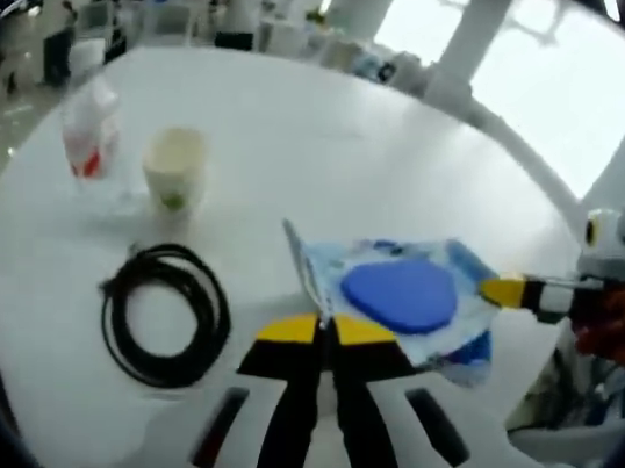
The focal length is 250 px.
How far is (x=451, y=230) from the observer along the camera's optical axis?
37.2 centimetres

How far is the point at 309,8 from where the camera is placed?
3360mm

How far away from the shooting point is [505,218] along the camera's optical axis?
50.4 centimetres

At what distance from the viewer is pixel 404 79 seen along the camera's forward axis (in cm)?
185.2

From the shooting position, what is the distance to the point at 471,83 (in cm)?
188.8

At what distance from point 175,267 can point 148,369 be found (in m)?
0.089

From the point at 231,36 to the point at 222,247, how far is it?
2.488m

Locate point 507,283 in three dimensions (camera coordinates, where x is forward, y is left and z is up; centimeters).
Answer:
(16.5, -17.0, -4.9)

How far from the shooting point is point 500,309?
0.174 metres

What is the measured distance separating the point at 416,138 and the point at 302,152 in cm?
41.4

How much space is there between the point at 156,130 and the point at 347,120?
0.408 meters

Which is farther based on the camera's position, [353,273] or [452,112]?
[452,112]

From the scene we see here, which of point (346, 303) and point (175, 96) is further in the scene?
point (175, 96)

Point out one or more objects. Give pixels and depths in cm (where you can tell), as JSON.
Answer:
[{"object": "white table", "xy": [325, 138], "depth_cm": 42.7}, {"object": "bottle", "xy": [91, 141]}]

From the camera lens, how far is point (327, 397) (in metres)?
0.162

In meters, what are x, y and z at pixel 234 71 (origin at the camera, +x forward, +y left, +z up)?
(0.544, 0.221, 0.438)

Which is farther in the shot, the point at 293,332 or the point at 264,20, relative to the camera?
the point at 264,20

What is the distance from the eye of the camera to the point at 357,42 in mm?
2291
